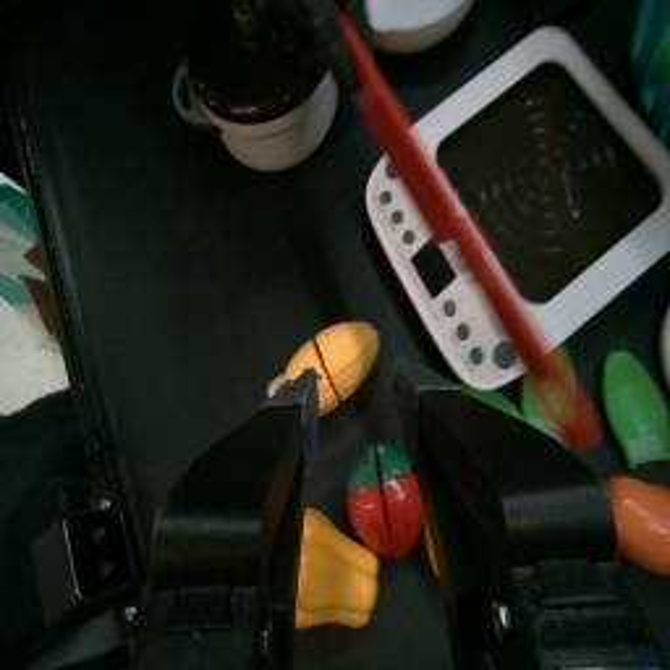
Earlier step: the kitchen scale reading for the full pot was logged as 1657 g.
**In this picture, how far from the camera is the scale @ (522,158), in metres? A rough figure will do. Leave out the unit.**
0.31

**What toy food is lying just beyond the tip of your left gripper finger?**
Corn

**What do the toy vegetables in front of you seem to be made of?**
Plastic

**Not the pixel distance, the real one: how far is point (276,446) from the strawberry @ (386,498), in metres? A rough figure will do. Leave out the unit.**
0.17

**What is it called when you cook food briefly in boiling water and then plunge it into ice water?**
Blanching

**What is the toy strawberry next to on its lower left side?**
The toy strawberry is next to a yellow toy pepper.

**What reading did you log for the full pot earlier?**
The logged reading for the full pot was 1657 g.

